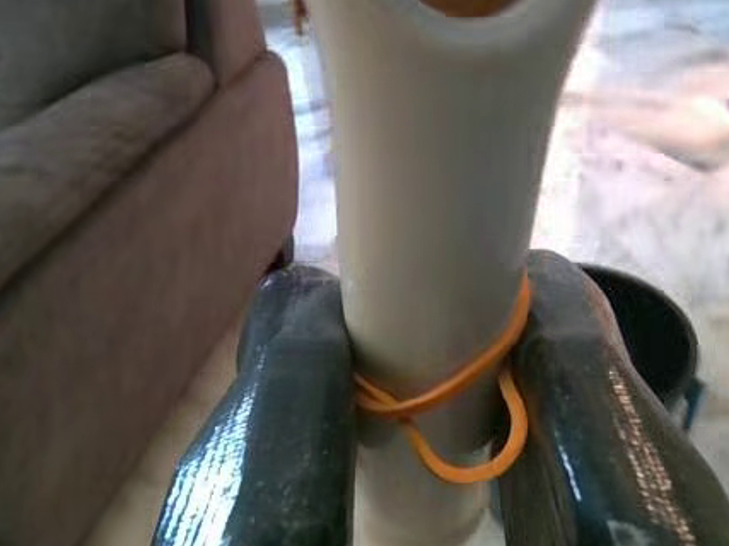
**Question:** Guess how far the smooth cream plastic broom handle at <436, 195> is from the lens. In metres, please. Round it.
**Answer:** 0.06 m

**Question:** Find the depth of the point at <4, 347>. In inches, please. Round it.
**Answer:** 33 in

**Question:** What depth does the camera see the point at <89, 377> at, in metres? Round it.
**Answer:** 0.92 m

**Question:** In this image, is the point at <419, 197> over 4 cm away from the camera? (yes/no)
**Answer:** yes

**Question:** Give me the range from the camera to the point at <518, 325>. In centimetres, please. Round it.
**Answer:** 8 cm

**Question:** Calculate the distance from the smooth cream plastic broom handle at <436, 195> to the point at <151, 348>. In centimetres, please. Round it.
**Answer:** 102 cm

